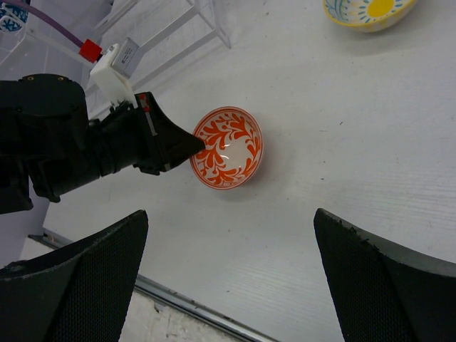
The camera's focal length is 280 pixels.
whats the distance to the yellow flower bowl at [365, 16] from the gripper fingers
[cm] Digits only.
36.7
Tell me the along-axis distance from the gripper's tips to the orange-red patterned bowl at [230, 132]. [cm] Digits only.
22.7
Quick one: lateral offset from the jaws to the orange-red patterned bowl at [230, 132] in cm?
left by 0.4
